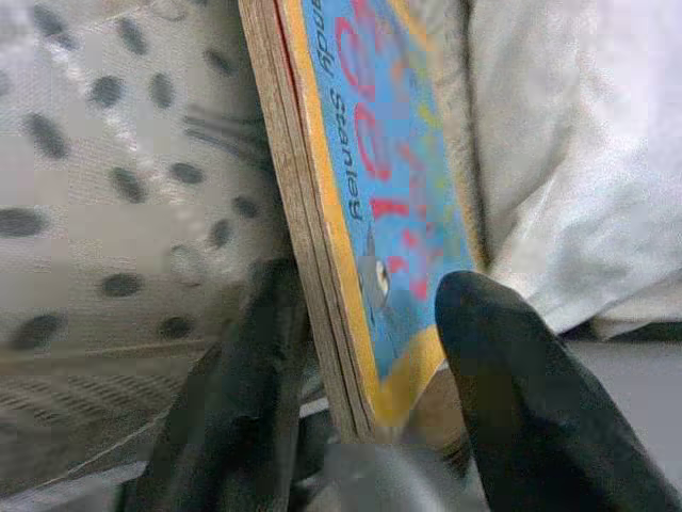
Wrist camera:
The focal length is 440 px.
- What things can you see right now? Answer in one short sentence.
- I see a blue and yellow book, a spotted light-coloured surface, some white cloth and my dark gripper fingers.
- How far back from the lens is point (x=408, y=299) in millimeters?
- 127 mm
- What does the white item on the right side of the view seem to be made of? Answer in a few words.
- Fabric or cloth
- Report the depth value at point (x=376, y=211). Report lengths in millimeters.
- 118 mm
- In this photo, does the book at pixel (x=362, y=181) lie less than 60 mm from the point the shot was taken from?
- no
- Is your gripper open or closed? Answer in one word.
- Open
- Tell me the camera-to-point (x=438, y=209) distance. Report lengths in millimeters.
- 199 mm
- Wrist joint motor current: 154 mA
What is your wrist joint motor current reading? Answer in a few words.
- 154 mA
